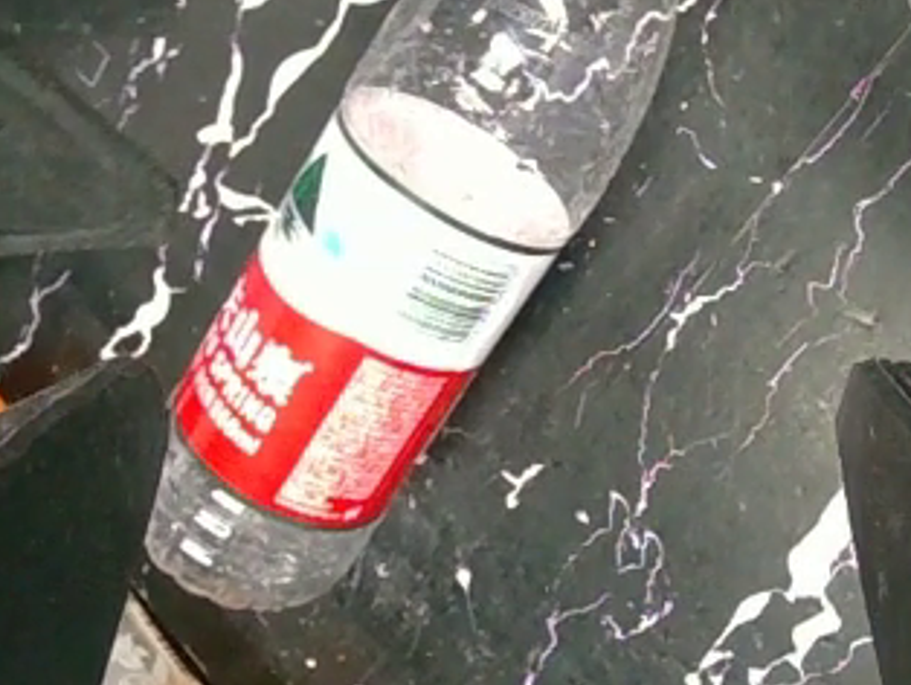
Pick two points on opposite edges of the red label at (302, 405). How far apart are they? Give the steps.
Actual size ≈ 5.8 cm
Edge pixels: (197, 349), (409, 463)
Size in the image = √((409 − 197)² + (463 − 349)²) = 241 px
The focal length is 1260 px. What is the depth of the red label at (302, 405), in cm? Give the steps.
Depth = focal length × actual size / size in the image = 1260 × 5.8 / 241 = 30.3 cm
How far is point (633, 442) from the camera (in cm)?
32.0
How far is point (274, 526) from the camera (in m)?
0.30
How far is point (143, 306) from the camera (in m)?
0.39
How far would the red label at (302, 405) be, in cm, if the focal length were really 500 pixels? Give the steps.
Depth = focal length × actual size / size in the image = 500 × 5.8 / 241 = 12.0 cm
